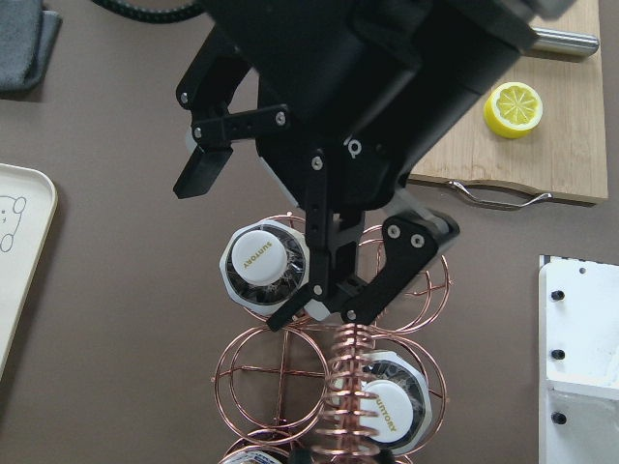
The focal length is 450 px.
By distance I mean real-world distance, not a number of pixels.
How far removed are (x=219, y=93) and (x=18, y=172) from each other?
1.198ft

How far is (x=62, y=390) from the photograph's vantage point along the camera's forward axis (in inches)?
17.08

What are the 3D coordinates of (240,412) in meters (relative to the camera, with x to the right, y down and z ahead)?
(-0.067, 0.172, 0.436)

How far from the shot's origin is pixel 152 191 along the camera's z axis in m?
0.484

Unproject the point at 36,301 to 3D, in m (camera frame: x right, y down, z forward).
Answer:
(-0.275, 0.067, 0.452)

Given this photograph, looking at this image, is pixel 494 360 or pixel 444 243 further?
pixel 494 360

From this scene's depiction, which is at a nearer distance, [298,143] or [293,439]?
[298,143]

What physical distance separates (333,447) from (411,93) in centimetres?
32.2

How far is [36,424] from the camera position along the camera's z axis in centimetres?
42.5

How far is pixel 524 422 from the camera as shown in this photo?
1.468ft

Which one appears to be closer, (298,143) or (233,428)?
(298,143)

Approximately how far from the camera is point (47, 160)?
0.486 meters

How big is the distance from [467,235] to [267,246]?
28.0 cm

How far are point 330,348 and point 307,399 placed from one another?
0.054 metres

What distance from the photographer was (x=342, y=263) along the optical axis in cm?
22.6

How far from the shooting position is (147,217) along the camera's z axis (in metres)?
0.478

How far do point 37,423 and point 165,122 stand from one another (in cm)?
33.1

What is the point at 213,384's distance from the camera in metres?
0.442

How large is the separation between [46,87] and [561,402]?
64.1 centimetres

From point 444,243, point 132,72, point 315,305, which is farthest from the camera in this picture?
point 132,72

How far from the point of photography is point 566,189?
0.496 metres

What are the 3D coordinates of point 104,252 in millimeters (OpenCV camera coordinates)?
(-213, 19, 467)

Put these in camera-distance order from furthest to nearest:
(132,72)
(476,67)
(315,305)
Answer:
(132,72) → (315,305) → (476,67)
